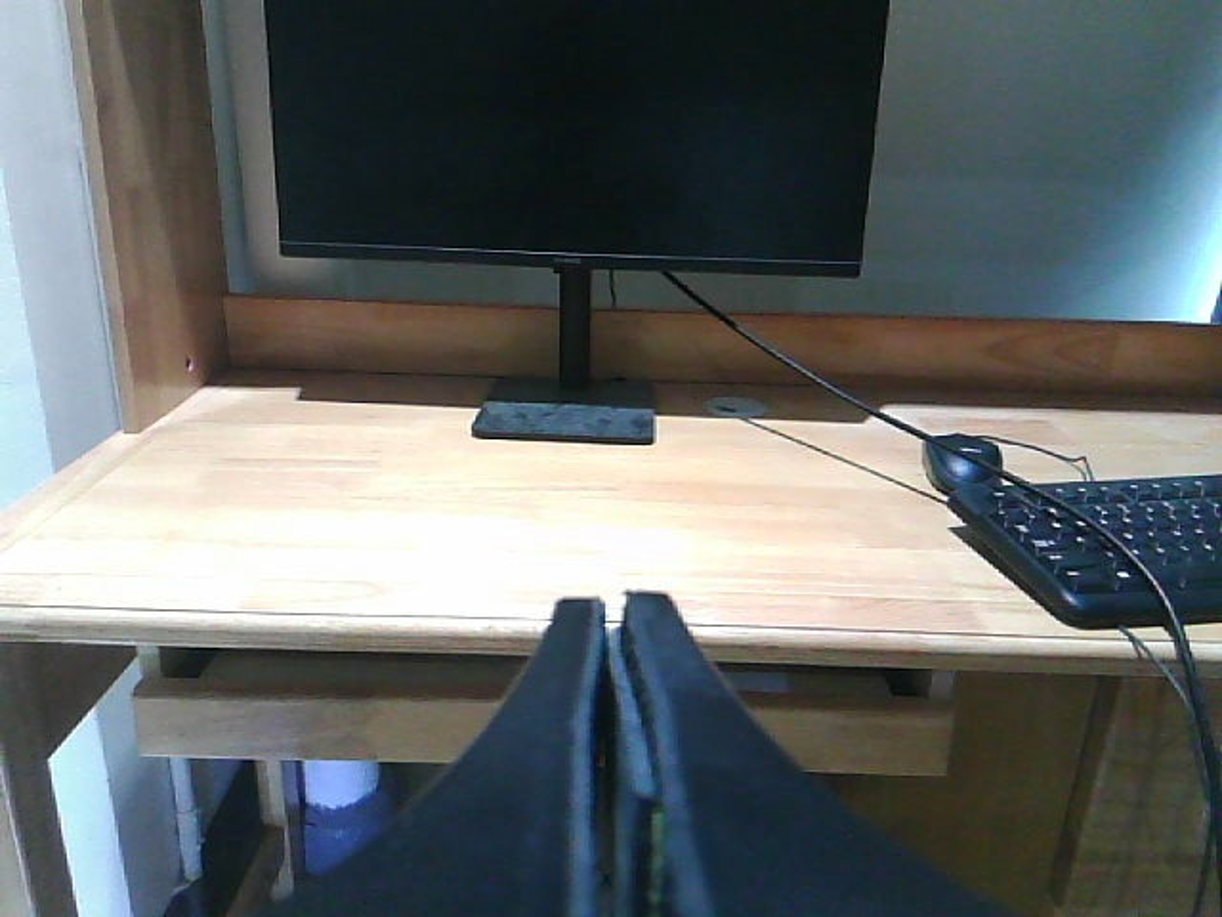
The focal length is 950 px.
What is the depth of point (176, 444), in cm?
83.3
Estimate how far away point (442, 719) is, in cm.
61.0
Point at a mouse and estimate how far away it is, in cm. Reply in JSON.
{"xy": [959, 461], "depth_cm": 77.8}
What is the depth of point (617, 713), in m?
0.107
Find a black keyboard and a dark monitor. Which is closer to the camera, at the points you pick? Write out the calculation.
Black keyboard: pixel (1108, 553), depth ≈ 62.3 cm
Dark monitor: pixel (573, 123), depth ≈ 83.2 cm
Comparison: 62.3 < 83.2
Closer: black keyboard
